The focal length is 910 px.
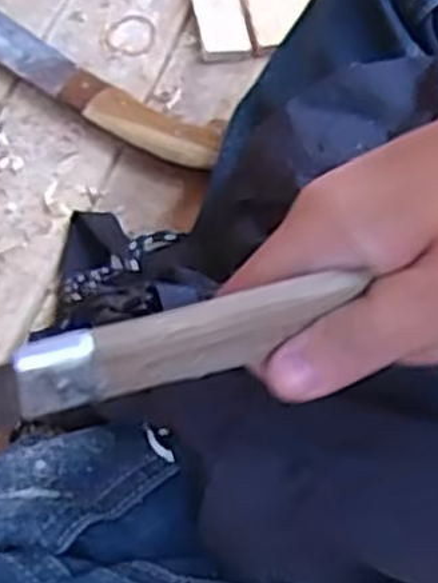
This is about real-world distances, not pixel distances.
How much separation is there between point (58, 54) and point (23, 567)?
44.8 cm

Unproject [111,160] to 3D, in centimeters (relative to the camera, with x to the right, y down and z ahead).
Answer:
(-7.1, -8.7, 59.7)

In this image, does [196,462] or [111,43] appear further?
[111,43]

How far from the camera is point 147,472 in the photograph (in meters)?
0.30

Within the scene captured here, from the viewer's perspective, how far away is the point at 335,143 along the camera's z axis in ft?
1.22

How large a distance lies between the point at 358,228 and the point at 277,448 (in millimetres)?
74

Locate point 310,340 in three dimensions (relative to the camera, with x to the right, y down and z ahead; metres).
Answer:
(0.024, 0.013, 0.245)

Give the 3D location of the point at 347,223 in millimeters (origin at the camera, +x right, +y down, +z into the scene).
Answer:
(34, -18, 238)

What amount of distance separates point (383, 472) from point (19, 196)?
1.263 feet

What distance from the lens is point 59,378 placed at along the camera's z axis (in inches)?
8.82

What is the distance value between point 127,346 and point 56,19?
1.631 ft

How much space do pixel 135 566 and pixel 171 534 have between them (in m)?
0.02

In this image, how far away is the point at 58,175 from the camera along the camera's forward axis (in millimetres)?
597

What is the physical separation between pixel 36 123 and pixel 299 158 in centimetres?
29.7

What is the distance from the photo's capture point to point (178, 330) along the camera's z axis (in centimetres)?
22.7

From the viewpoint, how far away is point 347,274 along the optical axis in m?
0.24

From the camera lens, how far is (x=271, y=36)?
2.102 ft

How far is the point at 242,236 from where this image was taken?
0.38 m

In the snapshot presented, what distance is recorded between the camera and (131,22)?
0.66 m
